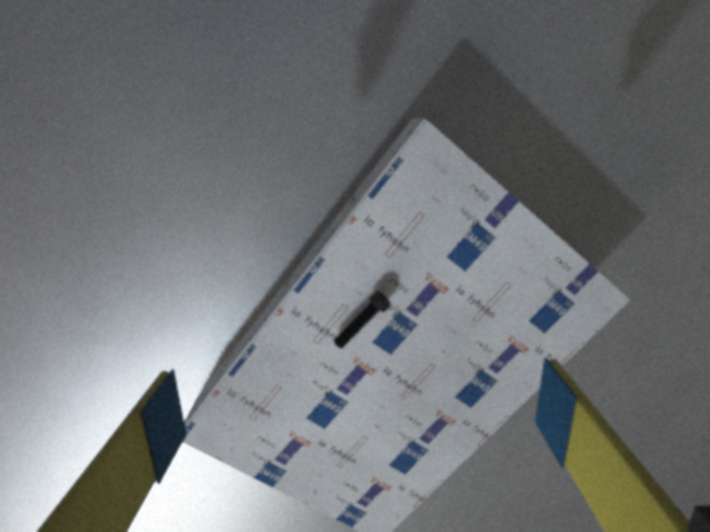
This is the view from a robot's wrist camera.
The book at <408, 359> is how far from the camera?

0.192 m

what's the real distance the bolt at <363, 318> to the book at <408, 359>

0.034 m

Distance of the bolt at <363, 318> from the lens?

0.177 m

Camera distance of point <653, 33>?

0.175 m

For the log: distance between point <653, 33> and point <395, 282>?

0.158 m

